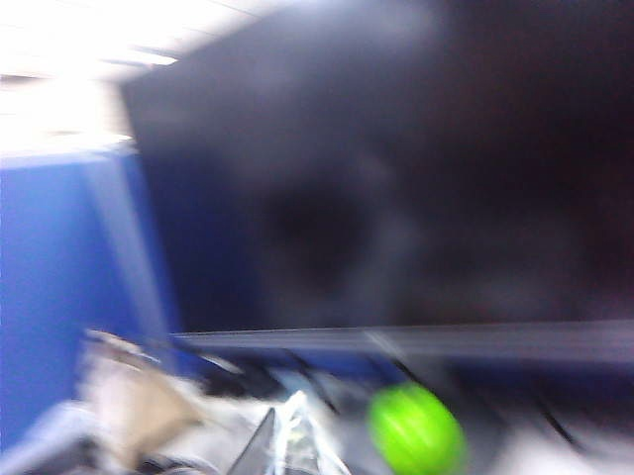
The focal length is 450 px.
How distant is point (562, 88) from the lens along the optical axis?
339 millimetres

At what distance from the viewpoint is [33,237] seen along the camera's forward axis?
689mm

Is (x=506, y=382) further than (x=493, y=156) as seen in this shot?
Yes

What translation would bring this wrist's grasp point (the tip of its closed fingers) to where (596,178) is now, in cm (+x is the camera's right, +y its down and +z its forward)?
(21.7, -8.1, 24.9)

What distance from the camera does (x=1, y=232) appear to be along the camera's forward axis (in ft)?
2.13

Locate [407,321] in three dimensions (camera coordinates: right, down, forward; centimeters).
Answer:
(8.5, 8.5, 45.1)

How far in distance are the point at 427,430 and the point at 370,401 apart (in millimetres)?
222

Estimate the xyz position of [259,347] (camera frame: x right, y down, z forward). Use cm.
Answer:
(-7.9, 13.9, 55.8)

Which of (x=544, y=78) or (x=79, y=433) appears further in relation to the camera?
(x=79, y=433)

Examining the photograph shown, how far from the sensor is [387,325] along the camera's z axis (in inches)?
18.24

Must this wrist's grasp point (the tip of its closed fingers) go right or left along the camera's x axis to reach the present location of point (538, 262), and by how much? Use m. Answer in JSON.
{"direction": "right", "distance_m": 0.189}

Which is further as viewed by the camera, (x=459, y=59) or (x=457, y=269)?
(x=457, y=269)

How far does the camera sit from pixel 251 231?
520 mm

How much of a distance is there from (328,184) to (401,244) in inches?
3.75

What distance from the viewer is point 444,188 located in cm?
40.0

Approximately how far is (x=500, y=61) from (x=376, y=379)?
46.7 centimetres

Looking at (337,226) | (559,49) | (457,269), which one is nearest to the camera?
(559,49)

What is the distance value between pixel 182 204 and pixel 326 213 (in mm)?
204

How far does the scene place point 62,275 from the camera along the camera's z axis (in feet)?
2.37

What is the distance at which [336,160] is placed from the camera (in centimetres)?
44.4

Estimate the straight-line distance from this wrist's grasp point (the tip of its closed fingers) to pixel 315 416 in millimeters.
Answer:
536

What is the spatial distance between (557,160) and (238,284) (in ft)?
1.21

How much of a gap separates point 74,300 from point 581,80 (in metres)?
0.75

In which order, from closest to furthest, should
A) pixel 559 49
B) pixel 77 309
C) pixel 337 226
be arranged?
1. pixel 559 49
2. pixel 337 226
3. pixel 77 309

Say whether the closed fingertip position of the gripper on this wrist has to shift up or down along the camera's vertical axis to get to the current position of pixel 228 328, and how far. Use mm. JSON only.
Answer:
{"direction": "down", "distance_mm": 81}

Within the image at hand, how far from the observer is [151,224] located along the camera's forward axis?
60.3 cm

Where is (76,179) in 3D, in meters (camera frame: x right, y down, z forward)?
(-0.414, -0.095, 0.763)
